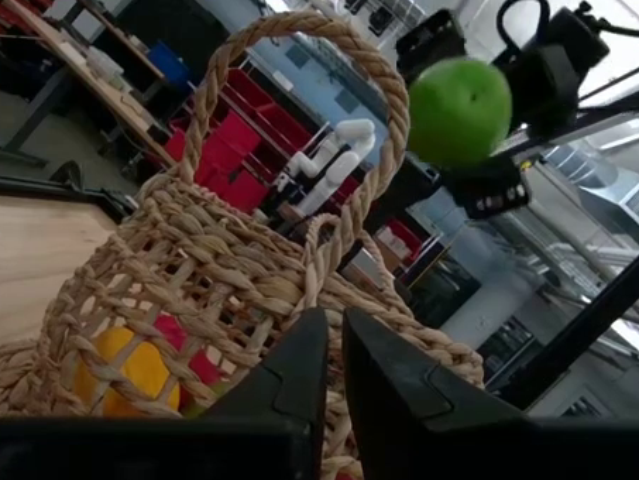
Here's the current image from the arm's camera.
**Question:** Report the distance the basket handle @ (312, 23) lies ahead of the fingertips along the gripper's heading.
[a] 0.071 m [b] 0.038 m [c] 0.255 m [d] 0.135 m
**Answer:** d

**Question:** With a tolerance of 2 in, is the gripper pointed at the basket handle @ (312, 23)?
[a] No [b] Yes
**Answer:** a

